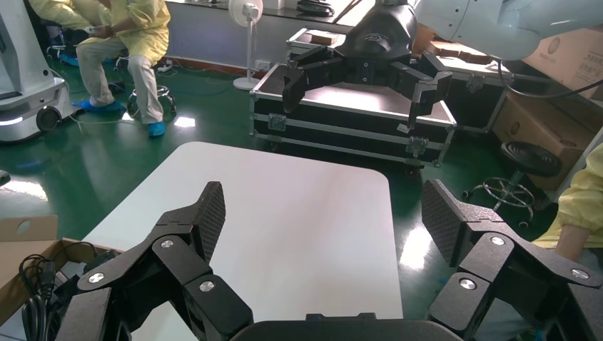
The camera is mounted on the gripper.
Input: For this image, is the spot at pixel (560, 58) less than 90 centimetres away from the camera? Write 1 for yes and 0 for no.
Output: 0
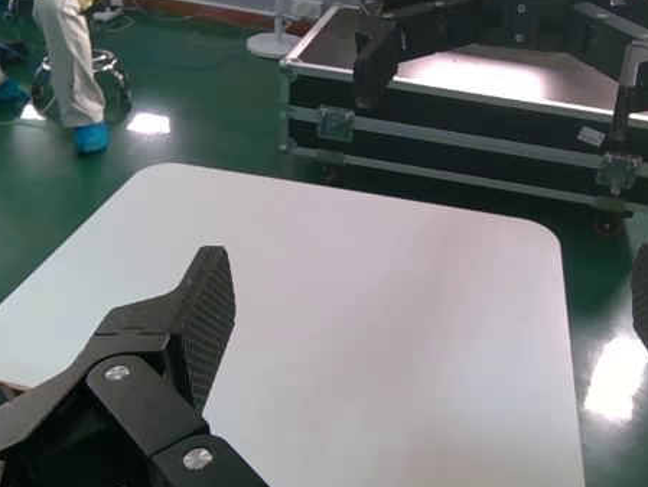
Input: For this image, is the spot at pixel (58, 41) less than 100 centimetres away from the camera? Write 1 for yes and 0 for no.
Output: 0
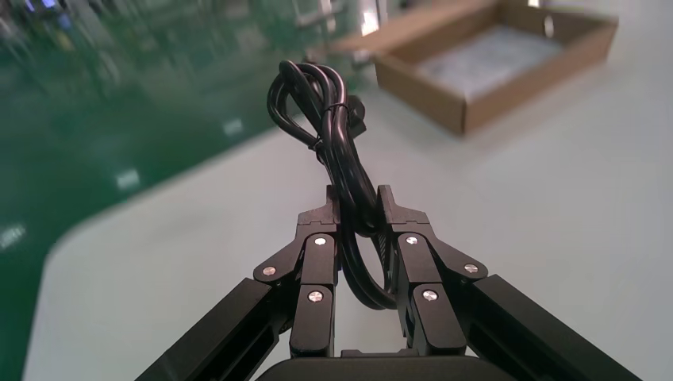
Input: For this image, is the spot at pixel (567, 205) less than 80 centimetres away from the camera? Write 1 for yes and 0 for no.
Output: 1
